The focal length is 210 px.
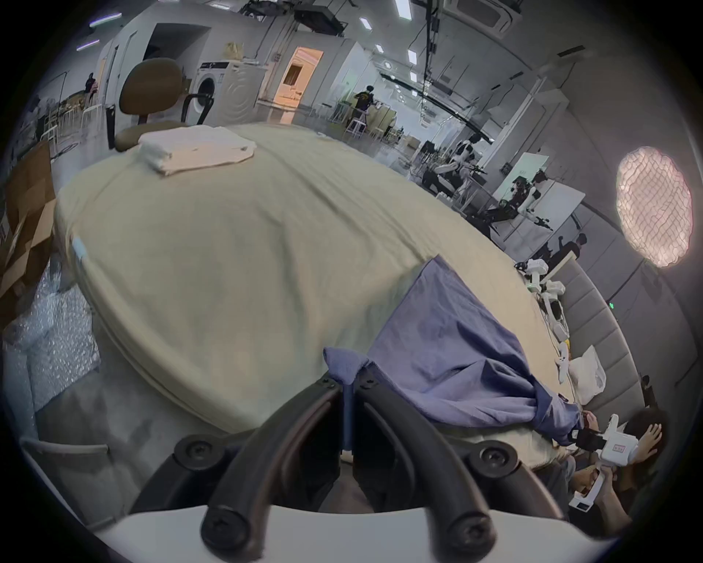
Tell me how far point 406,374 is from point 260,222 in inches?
10.98

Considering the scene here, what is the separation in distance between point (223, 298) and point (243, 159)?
0.375 m

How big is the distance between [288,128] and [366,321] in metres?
0.990

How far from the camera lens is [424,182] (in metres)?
3.615

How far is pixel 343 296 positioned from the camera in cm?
26.0

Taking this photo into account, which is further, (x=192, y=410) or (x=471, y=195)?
(x=471, y=195)

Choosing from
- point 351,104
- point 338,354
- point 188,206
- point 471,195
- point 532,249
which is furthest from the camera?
point 351,104

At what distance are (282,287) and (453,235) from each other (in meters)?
0.646

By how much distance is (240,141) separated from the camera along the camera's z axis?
39.0 centimetres

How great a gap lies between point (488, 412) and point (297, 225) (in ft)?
1.205

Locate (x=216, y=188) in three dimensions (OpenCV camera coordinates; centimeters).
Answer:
(-23.1, -15.9, 28.1)

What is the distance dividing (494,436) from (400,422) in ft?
0.932

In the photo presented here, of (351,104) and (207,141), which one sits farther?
(351,104)

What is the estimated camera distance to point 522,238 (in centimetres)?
257.7

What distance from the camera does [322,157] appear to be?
1.989 feet

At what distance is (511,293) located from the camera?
0.619 meters

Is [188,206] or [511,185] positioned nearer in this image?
[188,206]

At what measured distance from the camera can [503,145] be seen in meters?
3.778

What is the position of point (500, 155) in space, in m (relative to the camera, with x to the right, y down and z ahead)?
(4.025, -3.439, 3.966)

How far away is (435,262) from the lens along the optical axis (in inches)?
16.93

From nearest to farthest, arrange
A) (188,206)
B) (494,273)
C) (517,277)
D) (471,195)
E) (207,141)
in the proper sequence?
(188,206)
(207,141)
(494,273)
(517,277)
(471,195)

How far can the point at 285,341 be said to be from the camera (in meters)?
0.190

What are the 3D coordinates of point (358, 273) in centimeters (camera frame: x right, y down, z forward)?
(0.9, -1.2, 30.0)
